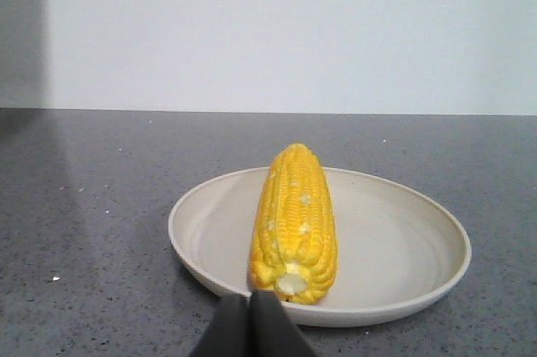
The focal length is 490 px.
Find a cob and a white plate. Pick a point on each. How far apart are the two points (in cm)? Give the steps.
Cob: pixel (293, 245), depth ≈ 26.7 cm
White plate: pixel (403, 247), depth ≈ 33.6 cm
Offset across the image ≈ 8.2 cm
Depth offset = 33.6 - 26.7 = 6.9 cm
Straight-line distance = √(offset across the image² + depth offset²) = √(8.2² + 6.9²) = 10.7 cm
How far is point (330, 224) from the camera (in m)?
0.297
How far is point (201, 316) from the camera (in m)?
0.275
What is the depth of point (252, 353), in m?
0.108
